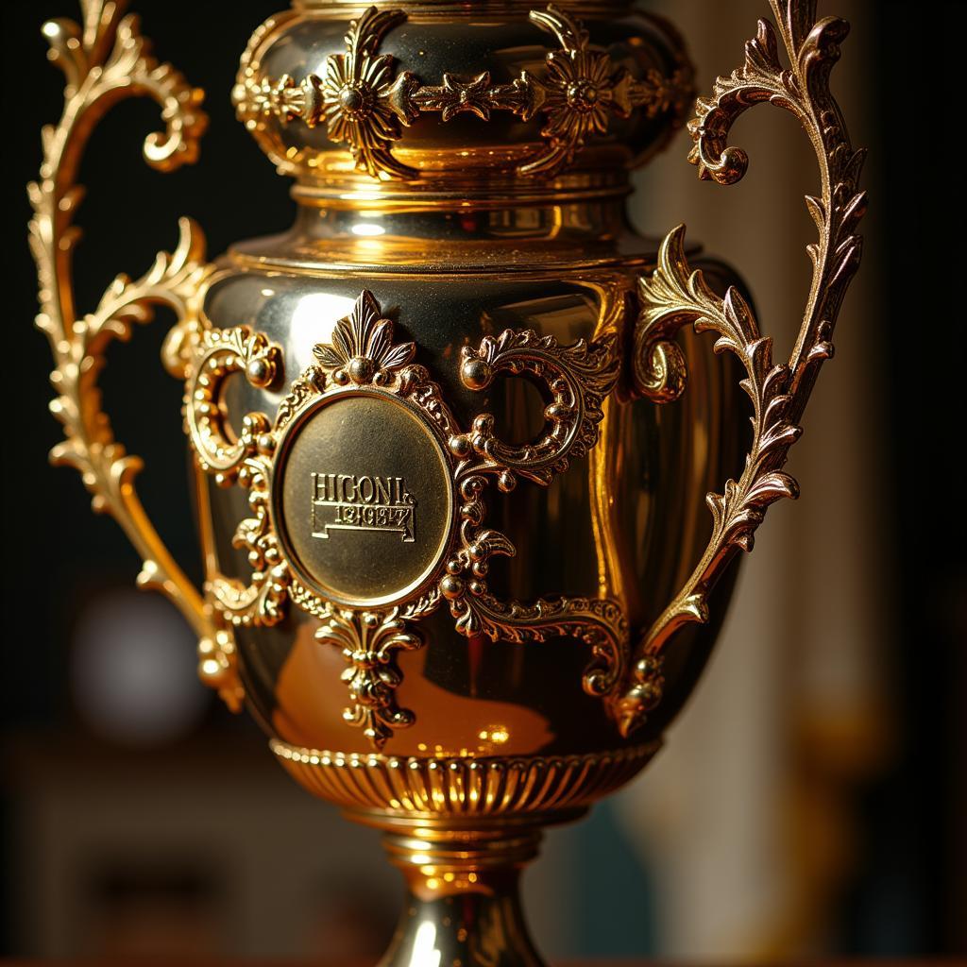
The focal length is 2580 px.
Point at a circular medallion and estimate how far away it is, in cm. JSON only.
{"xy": [363, 499], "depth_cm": 69.4}
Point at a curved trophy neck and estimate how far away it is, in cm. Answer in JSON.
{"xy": [466, 209], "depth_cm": 70.9}
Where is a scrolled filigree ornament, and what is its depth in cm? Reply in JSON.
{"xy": [467, 480], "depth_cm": 68.2}
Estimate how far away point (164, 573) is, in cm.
78.3
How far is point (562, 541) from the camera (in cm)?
69.6
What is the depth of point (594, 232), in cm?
72.6
